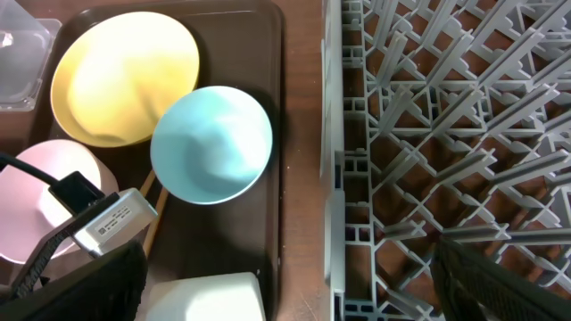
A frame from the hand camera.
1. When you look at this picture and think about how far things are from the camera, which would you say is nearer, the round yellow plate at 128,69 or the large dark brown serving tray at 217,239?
the large dark brown serving tray
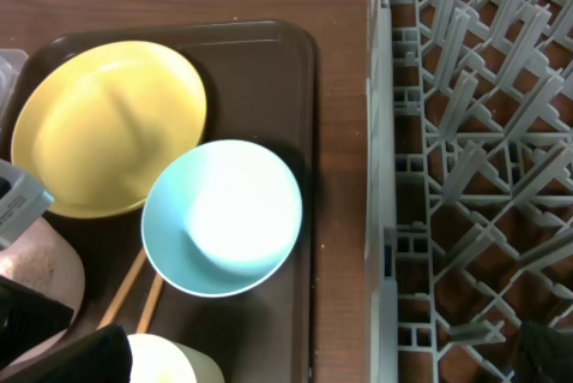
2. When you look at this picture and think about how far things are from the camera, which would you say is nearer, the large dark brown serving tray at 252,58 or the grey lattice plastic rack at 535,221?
the grey lattice plastic rack
